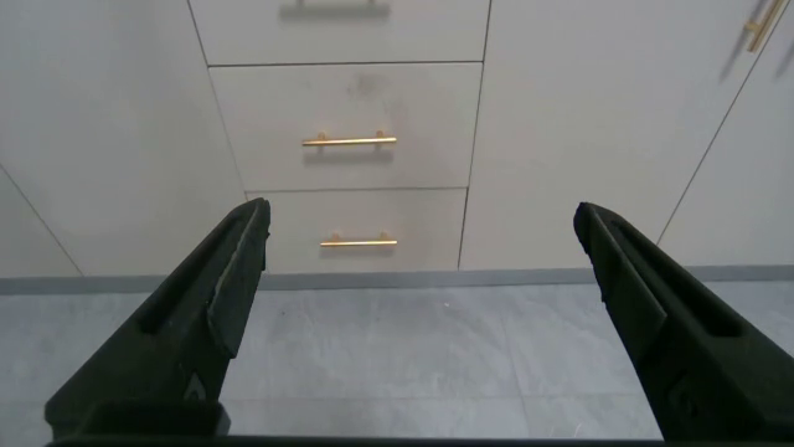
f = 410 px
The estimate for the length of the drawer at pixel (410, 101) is 40.8 centimeters.
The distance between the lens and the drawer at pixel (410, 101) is 64.5 centimeters.
